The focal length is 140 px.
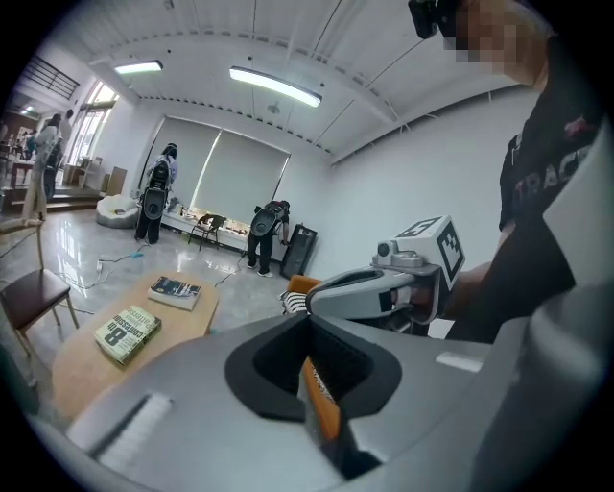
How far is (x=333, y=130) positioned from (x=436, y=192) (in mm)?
2158

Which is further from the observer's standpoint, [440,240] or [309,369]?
[309,369]

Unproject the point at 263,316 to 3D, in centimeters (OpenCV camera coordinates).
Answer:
(-47.5, 81.3, 147.2)

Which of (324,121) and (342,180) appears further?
(342,180)

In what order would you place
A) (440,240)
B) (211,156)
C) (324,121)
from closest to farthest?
(440,240) → (324,121) → (211,156)

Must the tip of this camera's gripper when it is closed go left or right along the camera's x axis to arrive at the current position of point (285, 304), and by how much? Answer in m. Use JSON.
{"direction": "left", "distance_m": 0.221}

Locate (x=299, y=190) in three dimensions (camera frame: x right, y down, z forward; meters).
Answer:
(-0.147, -1.207, 3.203)

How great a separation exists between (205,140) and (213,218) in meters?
1.88

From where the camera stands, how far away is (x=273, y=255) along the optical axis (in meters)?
3.25

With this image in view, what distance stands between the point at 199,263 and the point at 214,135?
2.90 metres

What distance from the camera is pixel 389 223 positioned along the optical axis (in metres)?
1.49

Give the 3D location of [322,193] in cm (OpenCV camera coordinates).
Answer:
(39.6, -118.9, 334.1)

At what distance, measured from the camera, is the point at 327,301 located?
12.2 centimetres

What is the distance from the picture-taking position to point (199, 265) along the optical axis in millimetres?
1888

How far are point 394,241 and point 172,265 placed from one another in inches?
93.95

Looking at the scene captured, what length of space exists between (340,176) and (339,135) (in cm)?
82.9

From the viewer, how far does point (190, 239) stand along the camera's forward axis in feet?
8.21

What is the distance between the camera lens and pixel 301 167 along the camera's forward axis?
3.13 meters

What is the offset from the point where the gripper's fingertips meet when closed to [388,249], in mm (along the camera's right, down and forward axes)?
(96, -46, 60)

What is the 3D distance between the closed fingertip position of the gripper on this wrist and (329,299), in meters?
0.02

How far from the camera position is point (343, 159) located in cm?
286.1

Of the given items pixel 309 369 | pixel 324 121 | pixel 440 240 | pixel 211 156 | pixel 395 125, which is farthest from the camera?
pixel 211 156

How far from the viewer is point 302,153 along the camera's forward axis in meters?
3.06

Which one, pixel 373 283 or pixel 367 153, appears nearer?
pixel 373 283

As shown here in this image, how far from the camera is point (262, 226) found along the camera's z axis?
8.012 ft

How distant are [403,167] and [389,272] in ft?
6.25

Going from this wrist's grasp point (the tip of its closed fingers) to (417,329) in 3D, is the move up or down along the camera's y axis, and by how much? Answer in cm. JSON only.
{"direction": "down", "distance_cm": 4.4}
